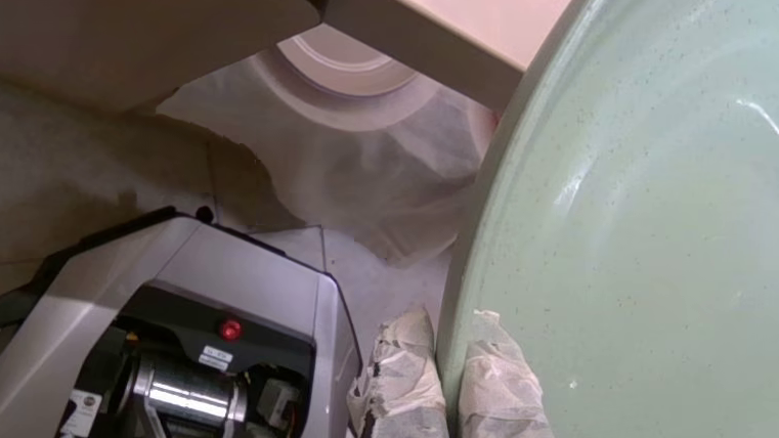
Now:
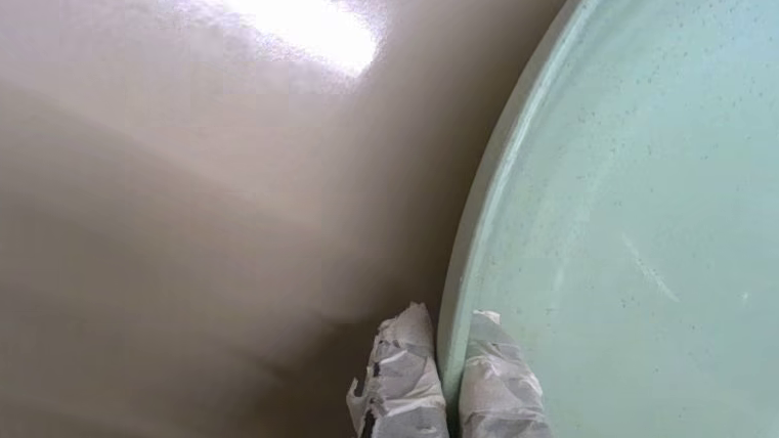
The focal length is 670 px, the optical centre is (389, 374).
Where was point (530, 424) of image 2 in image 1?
moved
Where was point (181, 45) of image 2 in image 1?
out of view
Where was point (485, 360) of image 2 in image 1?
moved
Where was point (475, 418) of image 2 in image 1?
moved
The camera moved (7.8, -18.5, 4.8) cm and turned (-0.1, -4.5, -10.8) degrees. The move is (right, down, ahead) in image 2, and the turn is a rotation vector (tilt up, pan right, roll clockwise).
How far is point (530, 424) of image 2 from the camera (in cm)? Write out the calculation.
Match in image 1: it moved, so can't triangulate
Depth ≈ 10.9 cm
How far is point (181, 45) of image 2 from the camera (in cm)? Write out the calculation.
Match in image 1: out of view, so can't triangulate
Depth ≈ 11.6 cm
